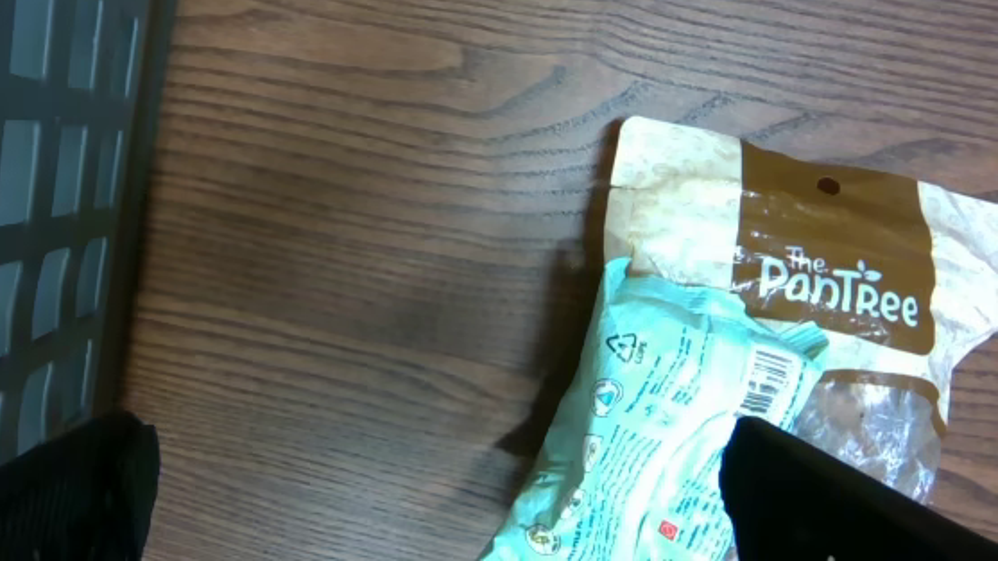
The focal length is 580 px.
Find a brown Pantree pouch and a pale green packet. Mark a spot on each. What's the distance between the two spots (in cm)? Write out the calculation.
Brown Pantree pouch: at (848, 248), depth ≈ 19.5 cm
Pale green packet: at (685, 370), depth ≈ 18.0 cm
Difference in the image plane ≈ 7.3 cm
Depth difference = 19.5 - 18.0 = 1.5 cm
Distance = sqrt(difference in the image plane^2 + depth difference^2) = sqrt(7.3^2 + 1.5^2) = 7.5 cm
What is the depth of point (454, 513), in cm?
24.7
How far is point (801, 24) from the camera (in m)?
0.215
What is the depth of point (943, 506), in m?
0.231
